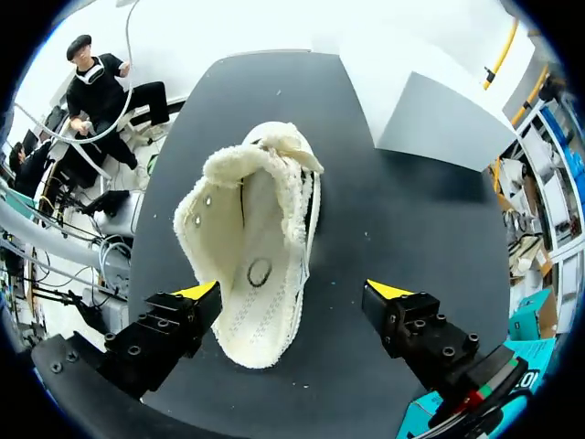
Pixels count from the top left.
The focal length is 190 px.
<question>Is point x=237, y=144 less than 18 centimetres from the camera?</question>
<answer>nope</answer>
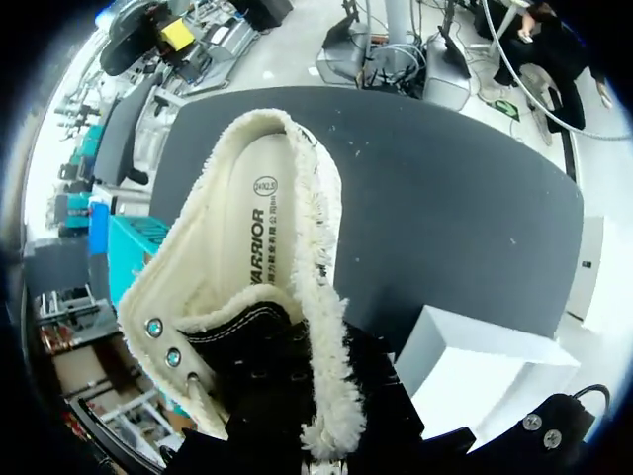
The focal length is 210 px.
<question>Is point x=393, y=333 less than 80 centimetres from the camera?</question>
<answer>yep</answer>
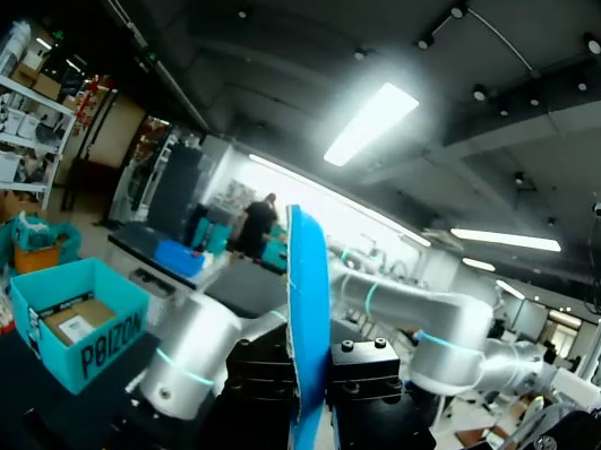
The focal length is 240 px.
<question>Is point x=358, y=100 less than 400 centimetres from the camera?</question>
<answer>yep</answer>
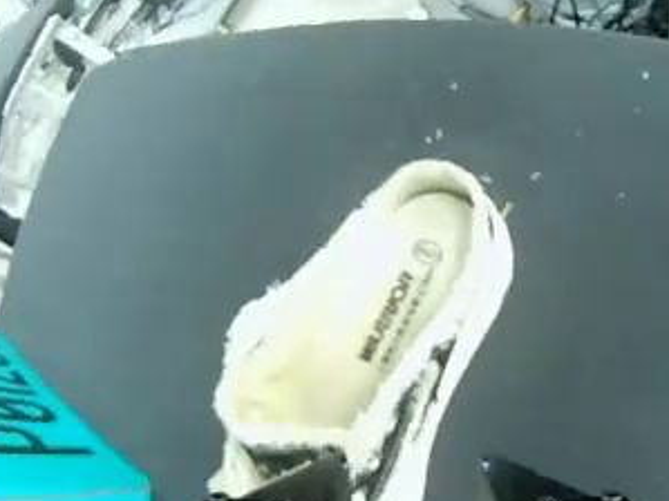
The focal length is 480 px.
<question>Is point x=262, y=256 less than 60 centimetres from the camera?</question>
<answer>yep</answer>
